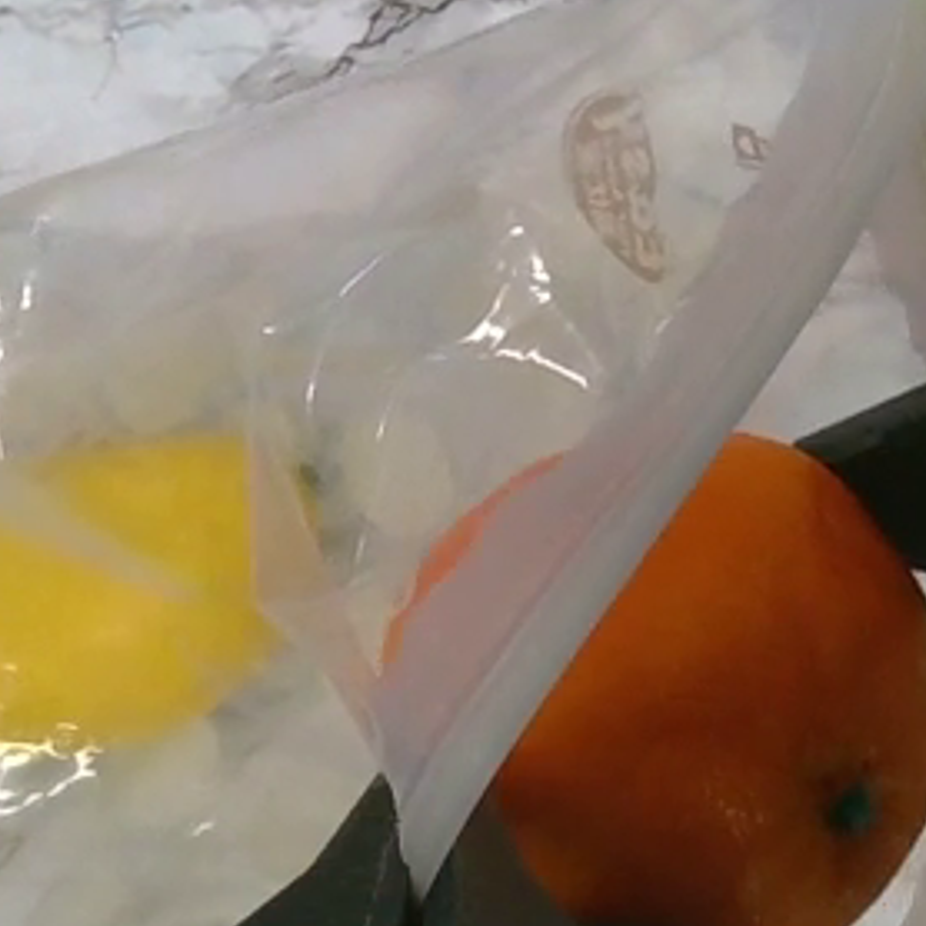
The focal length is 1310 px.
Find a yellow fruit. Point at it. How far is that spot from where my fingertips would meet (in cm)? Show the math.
Where the fingertips would meet: pixel (434, 791), depth: about 14.9 cm
Yellow fruit: pixel (64, 617), depth: about 30.1 cm
Ahead = object depth - fingertip depth = 30.1 - 14.9 = 15.2 cm
Right of the fingertips: about -9.2 cm
Down from the fingertips: about -2.1 cm
Distance = sqrt(ahead^2 + right^2 + down^2) = sqrt(15.2^2 + (-9.2)^2 + (-2.1)^2) = 17.9 cm
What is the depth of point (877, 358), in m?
0.348
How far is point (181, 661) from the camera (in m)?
0.303
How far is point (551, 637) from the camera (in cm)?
11.5
